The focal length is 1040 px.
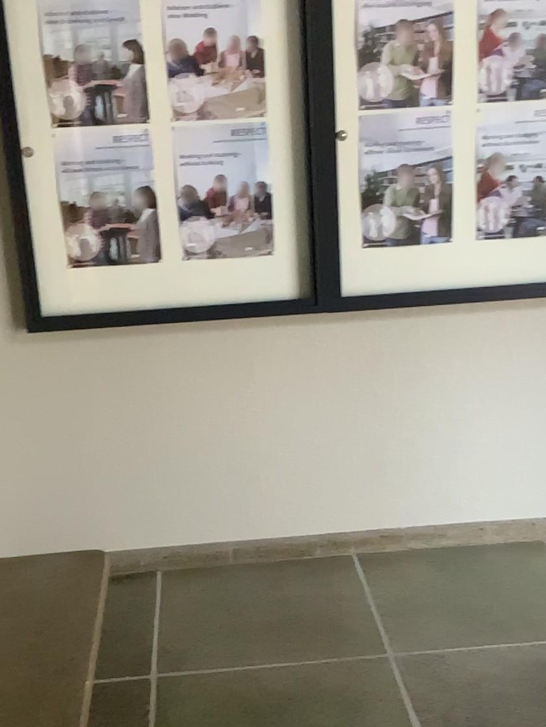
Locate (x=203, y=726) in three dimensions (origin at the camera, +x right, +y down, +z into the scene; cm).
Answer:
(-18, 93, 267)

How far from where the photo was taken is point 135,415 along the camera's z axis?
3.45 meters

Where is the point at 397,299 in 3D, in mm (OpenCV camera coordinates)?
(410, -212, 3409)

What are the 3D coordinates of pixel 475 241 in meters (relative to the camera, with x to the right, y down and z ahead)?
(0.66, -0.40, 3.38)

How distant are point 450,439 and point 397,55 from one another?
1.29m

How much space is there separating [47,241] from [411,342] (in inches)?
48.5

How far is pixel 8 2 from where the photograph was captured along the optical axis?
306cm

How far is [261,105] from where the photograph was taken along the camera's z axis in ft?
10.5

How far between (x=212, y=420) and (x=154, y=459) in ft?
0.78

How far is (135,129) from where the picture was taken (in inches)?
126

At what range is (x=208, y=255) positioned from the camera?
332 centimetres

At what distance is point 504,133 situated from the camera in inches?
129

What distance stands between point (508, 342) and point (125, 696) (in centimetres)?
169

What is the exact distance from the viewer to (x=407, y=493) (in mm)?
3607

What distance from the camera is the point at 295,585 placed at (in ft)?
11.2

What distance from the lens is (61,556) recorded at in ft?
8.89
